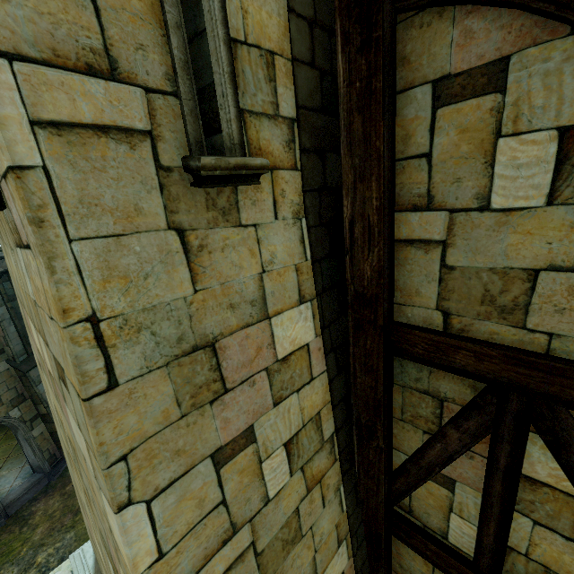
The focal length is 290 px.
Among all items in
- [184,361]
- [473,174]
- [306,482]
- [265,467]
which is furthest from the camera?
[306,482]

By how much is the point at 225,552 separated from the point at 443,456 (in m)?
2.02

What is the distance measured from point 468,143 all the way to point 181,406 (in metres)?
2.47

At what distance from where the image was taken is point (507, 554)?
2.55m

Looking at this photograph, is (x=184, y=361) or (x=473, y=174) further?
(x=473, y=174)

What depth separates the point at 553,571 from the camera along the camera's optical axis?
232 centimetres

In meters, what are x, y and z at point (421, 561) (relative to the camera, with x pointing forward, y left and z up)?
(3.31, -1.56, -3.17)

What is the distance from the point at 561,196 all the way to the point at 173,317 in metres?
2.35

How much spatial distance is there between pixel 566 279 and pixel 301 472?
8.19ft

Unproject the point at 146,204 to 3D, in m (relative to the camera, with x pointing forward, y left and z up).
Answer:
(1.50, 0.73, 0.43)

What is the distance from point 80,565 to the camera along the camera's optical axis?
5.14m

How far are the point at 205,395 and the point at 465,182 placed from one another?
7.35ft

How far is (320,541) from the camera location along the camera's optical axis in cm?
292

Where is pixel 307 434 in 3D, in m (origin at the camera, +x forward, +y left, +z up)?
(2.64, -0.19, -1.36)

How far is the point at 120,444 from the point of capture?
4.92 feet

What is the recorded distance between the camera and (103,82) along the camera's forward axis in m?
1.30

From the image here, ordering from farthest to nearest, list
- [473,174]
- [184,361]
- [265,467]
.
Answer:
[265,467] → [473,174] → [184,361]

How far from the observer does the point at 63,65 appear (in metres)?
1.19

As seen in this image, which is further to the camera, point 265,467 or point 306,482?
point 306,482

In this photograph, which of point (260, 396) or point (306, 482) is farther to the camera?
point (306, 482)

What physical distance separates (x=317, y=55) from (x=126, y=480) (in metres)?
3.11

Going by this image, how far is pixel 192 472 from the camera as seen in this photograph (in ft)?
5.95

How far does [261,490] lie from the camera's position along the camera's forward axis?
7.42 feet
